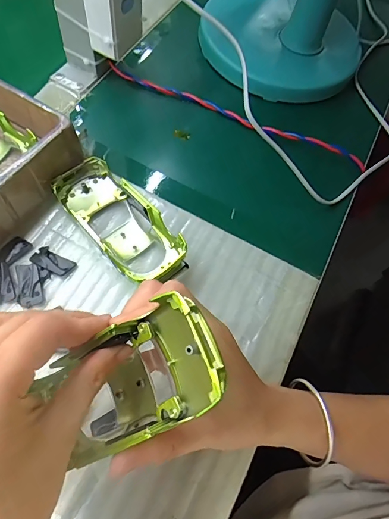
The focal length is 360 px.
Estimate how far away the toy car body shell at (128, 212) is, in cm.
30.3
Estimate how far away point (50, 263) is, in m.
0.292
